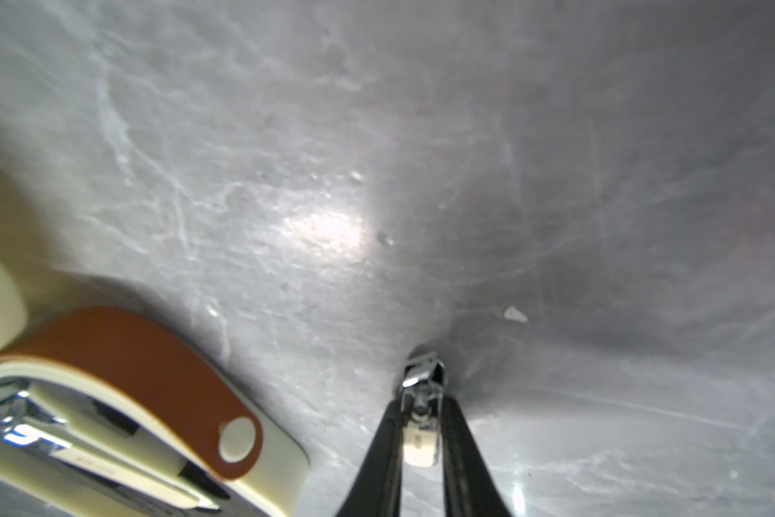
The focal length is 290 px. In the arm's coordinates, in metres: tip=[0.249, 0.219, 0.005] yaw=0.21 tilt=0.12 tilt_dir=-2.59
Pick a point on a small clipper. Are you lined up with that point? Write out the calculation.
Small clipper: at (419, 376)
Spot straight below the gripper: (408, 419)
Gap right in the image ≈ 0.003 m
Gap up in the image ≈ 0.022 m
Image right, in the arm's axes = (cos(yaw), sin(yaw)) = (cos(0.21), sin(0.21)) = (0.978, 0.208)
Image up, in the arm's axes = (-sin(yaw), cos(yaw)) = (-0.208, 0.978)
Move = gap right × image right + gap up × image up = 0.003 × (0.978, 0.208) + 0.022 × (-0.208, 0.978) = (-0.002, 0.022) m
Target = tip + move = (0.249, 0.219) + (-0.002, 0.022) = (0.247, 0.241) m
Distance to move = √((-0.002)² + 0.022²) = 0.022 m
Lined up (within 0.02 m)? 0.022 ≥ 0.02, so no
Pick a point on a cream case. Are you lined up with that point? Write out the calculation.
Cream case: at (282, 461)
Spot straight below the gripper: (408, 419)
Gap right in the image ≈ -0.046 m
Gap up in the image ≈ -0.024 m
Image right, in the arm's axes = (cos(yaw), sin(yaw)) = (cos(0.21), sin(0.21)) = (0.978, 0.208)
Image up, in the arm's axes = (-sin(yaw), cos(yaw)) = (-0.208, 0.978)
Move = gap right × image right + gap up × image up = -0.046 × (0.978, 0.208) + (-0.024) × (-0.208, 0.978) = (-0.040, -0.033) m
Target = tip + move = (0.249, 0.219) + (-0.040, -0.033) = (0.209, 0.186) m
Distance to move = √((-0.040)² + (-0.033)²) = 0.052 m
Lined up (within 0.02 m)? 0.052 ≥ 0.02, so no
